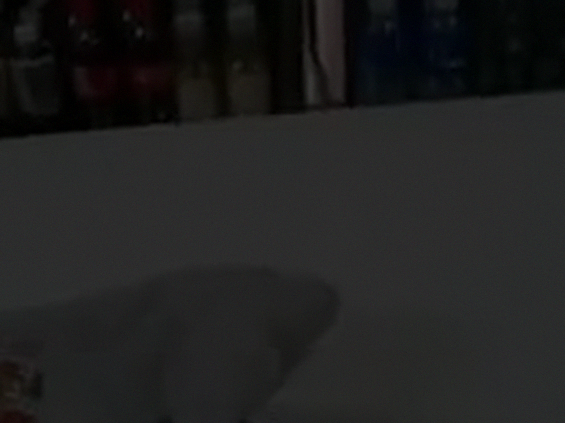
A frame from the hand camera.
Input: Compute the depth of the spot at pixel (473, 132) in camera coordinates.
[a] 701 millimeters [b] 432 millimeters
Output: [b] 432 millimeters
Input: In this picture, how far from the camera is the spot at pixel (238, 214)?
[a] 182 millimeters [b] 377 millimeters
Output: [b] 377 millimeters
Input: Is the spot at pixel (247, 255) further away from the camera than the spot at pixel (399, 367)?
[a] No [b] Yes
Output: [b] Yes
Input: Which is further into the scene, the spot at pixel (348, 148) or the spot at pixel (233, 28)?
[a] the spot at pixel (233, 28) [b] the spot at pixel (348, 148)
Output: [a] the spot at pixel (233, 28)
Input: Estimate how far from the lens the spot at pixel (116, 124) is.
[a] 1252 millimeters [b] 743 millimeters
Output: [a] 1252 millimeters
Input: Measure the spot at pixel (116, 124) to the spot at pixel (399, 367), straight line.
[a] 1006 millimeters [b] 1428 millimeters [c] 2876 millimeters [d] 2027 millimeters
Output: [a] 1006 millimeters
